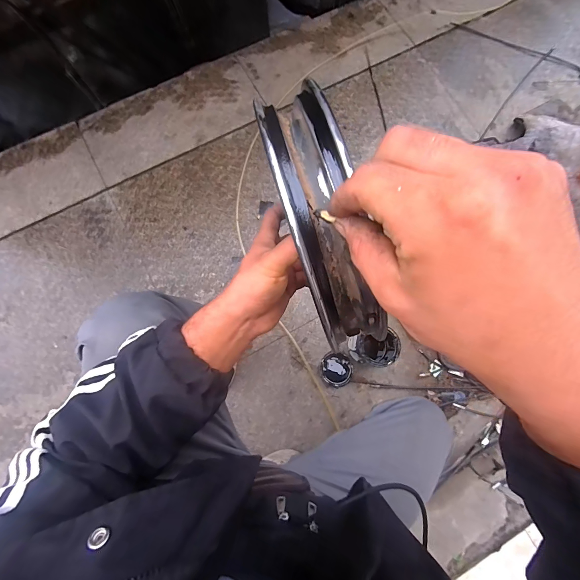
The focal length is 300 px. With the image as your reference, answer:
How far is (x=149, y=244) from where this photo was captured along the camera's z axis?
0.944m

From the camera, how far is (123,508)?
0.195 meters

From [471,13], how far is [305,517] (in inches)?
65.31

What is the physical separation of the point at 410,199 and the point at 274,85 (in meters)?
1.139

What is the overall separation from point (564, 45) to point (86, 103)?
1.795 metres

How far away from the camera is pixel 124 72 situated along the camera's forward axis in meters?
1.142

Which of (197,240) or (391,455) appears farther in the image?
(197,240)

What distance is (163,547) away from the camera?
19.2cm

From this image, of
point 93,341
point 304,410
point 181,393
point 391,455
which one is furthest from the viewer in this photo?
point 304,410

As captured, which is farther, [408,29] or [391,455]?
[408,29]

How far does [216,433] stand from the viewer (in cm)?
49.9

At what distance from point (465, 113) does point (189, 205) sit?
1.003 meters

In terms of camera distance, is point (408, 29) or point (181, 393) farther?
point (408, 29)

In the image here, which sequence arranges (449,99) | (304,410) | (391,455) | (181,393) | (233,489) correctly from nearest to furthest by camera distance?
1. (233,489)
2. (181,393)
3. (391,455)
4. (304,410)
5. (449,99)

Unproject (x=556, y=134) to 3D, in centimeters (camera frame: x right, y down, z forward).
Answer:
(80.2, -46.9, 91.0)

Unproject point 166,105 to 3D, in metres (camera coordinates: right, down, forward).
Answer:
(-0.426, -0.638, 1.043)

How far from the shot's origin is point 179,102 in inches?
41.13

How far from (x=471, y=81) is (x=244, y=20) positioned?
2.823 ft

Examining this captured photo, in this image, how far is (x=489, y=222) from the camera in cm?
10.5

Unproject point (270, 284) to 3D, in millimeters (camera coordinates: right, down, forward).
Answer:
(-18, -5, 283)

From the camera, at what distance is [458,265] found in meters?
0.111

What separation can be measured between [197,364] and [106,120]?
3.665 feet

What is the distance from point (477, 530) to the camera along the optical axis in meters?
0.771
